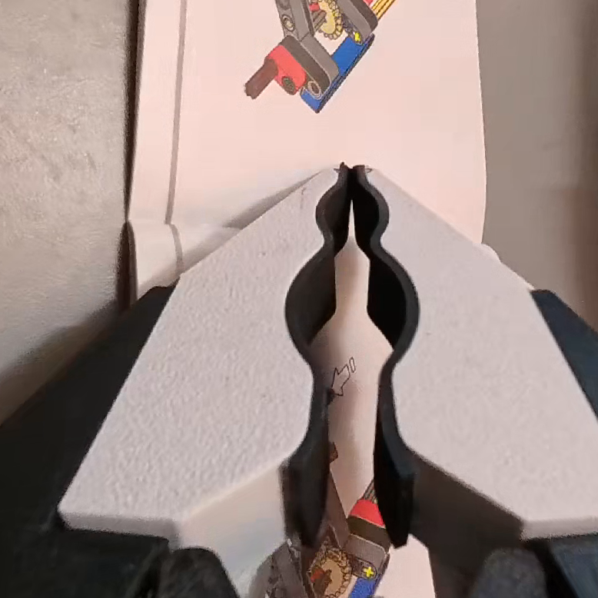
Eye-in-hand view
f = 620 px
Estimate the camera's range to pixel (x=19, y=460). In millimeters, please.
around 75 millimeters
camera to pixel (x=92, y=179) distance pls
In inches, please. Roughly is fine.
around 5 inches
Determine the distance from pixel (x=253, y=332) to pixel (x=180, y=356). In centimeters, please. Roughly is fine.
around 1 centimeter
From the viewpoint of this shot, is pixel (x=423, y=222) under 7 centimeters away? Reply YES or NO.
NO
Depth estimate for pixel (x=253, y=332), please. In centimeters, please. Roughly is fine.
around 9 centimeters
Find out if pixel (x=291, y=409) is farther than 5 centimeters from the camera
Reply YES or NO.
YES
